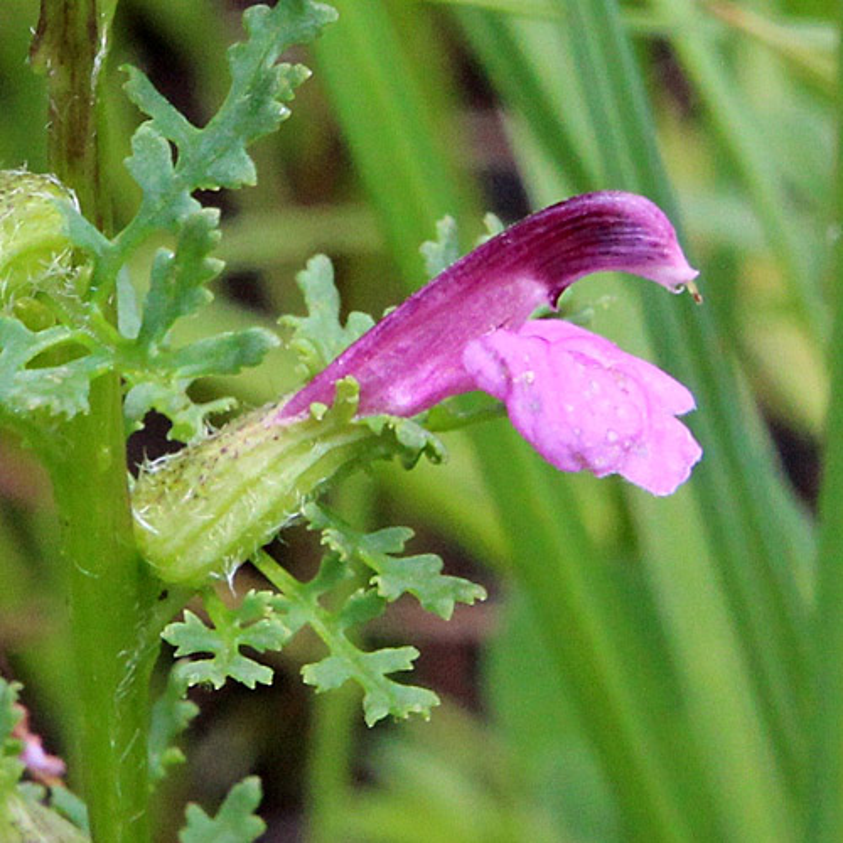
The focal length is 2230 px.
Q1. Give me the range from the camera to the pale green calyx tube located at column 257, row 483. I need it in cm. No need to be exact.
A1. About 8 cm from the camera.

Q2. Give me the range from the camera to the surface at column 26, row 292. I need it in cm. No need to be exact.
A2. About 7 cm from the camera.

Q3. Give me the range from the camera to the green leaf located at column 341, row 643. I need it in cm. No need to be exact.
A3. About 8 cm from the camera.

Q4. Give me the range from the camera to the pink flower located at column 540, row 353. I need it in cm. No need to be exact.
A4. About 7 cm from the camera.

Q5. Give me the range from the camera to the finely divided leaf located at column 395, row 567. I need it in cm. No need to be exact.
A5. About 8 cm from the camera.

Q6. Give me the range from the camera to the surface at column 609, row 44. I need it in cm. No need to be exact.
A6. About 10 cm from the camera.

